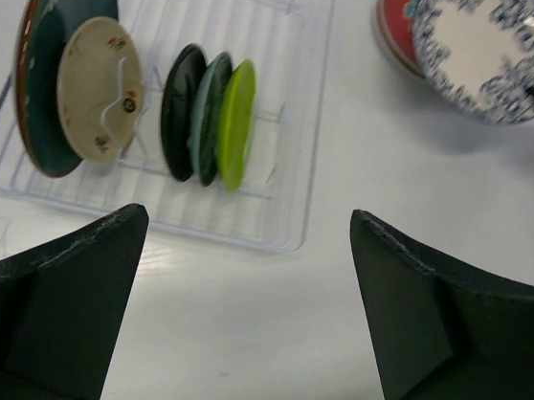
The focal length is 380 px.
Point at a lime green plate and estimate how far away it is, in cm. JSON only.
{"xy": [236, 118], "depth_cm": 37.2}
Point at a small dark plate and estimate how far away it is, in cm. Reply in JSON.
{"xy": [188, 70], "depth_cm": 37.6}
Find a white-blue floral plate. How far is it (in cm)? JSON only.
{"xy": [485, 45], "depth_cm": 50.6}
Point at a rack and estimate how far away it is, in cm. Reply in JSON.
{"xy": [259, 7], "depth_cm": 57.4}
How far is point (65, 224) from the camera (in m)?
0.422
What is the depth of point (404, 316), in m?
0.092
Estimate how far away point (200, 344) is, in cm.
42.6
